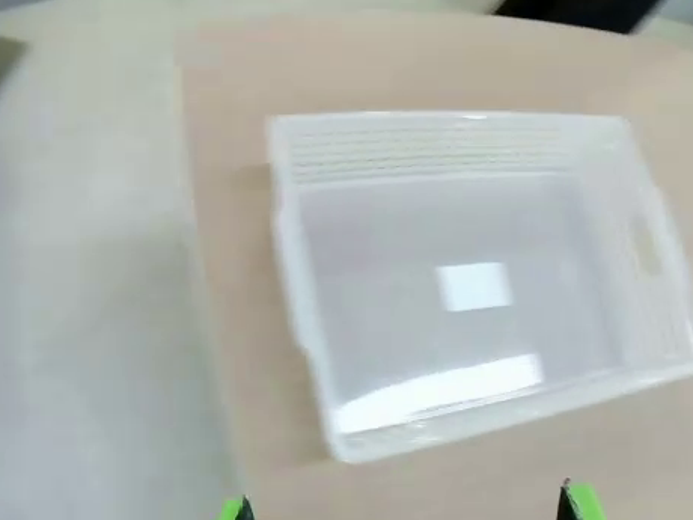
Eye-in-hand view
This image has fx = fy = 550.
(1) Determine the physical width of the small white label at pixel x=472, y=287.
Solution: 3.4cm.
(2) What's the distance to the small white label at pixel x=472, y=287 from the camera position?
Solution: 40.9cm.
